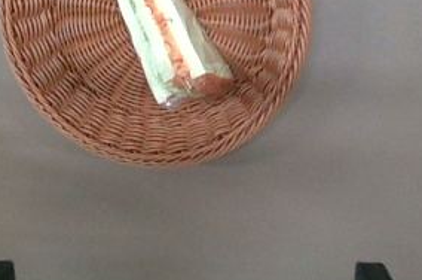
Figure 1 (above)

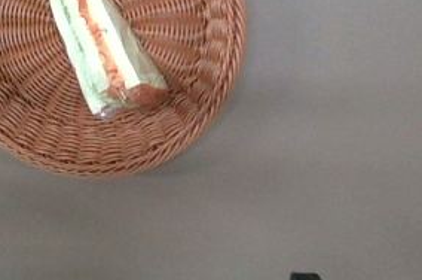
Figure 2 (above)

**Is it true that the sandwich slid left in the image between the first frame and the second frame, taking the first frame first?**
yes

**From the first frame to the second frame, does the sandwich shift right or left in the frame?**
left

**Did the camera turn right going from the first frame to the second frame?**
yes

